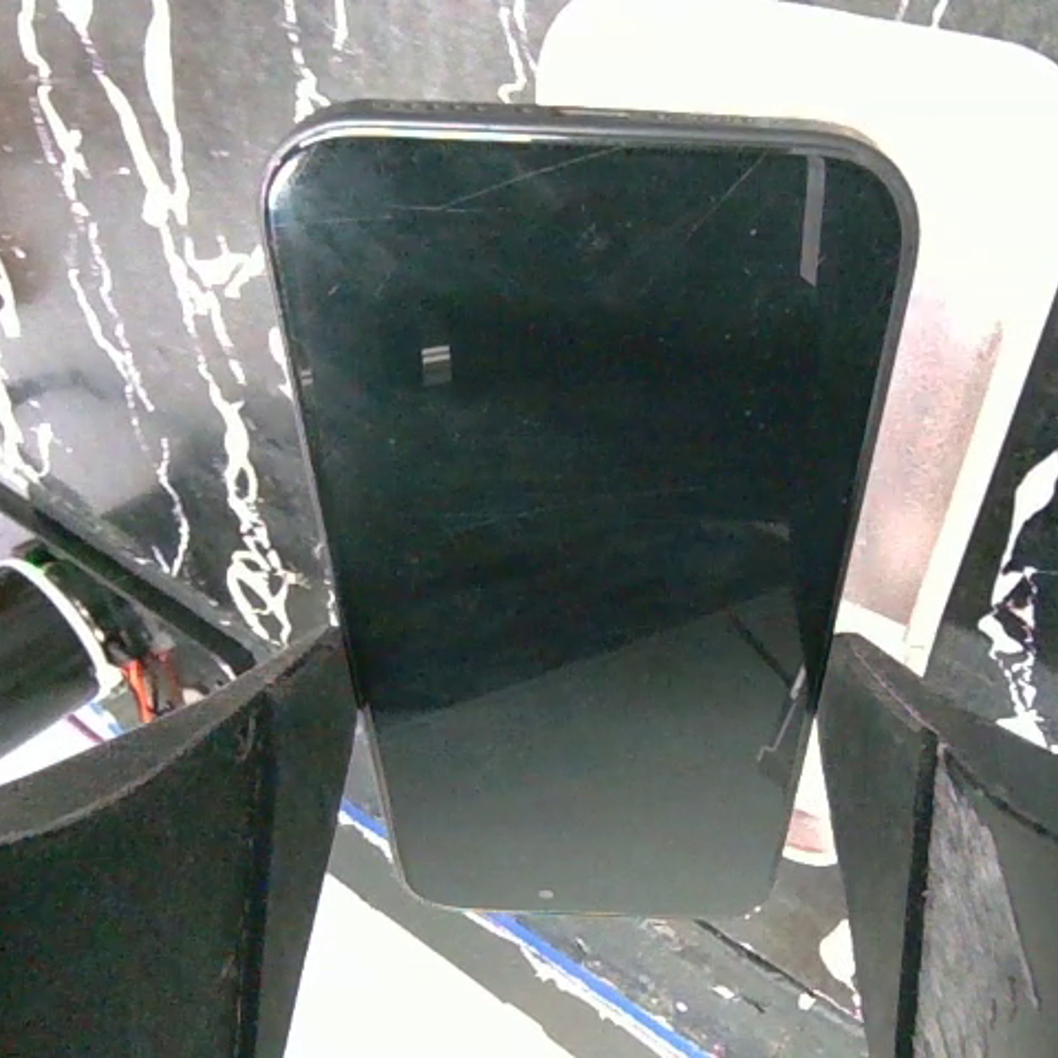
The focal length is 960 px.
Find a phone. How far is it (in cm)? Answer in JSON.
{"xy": [587, 287], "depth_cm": 10.5}
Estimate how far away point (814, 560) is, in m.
0.126
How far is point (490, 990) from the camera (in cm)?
35.2
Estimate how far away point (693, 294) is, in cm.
10.5
